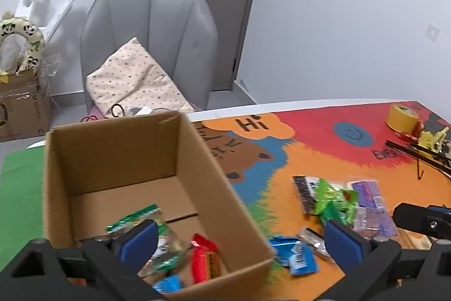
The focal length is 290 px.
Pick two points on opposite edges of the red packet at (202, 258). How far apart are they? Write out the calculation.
True size ≈ 2.8 cm
Edges: (190, 259), (219, 257)
Size in the image = √((219 − 190)² + (259 − 257)²) = 29 px
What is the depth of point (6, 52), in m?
1.05
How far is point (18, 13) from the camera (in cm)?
108.6
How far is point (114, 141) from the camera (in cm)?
29.9
